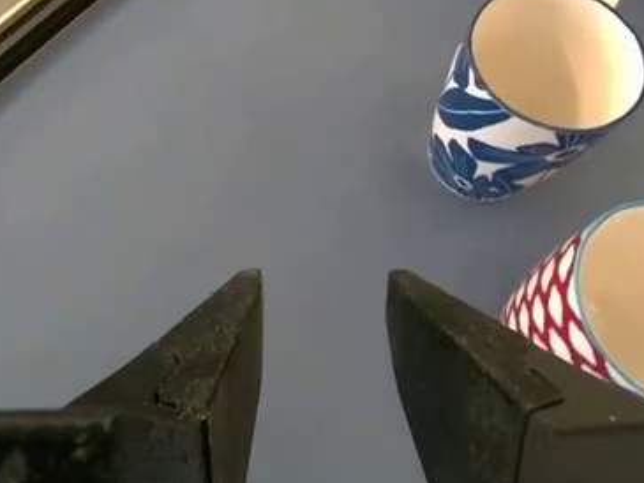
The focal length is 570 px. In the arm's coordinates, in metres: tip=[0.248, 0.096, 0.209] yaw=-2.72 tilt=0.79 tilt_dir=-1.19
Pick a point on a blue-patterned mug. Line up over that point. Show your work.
Blue-patterned mug: pixel (546, 80)
Where the gripper would land: (281, 401)
Error right in the image ≈ 0.137 m
Error up in the image ≈ 0.152 m
Image right, in the arm's axes = (cos(yaw), sin(yaw)) = (cos(-2.72), sin(-2.72)) = (-0.912, -0.409)
Image up, in the arm's axes = (-sin(yaw), cos(yaw)) = (0.409, -0.912)
Move = error right × image right + error up × image up = 0.137 × (-0.912, -0.409) + 0.152 × (0.409, -0.912) = (-0.063, -0.195) m
New position = tip + move = (0.248, 0.096) + (-0.063, -0.195) = (0.185, -0.099) m
Distance to move = √((-0.063)² + (-0.195)²) = 0.205 m
Lined up to begin with (within 0.02 m)? 0.205 ≥ 0.02, so no
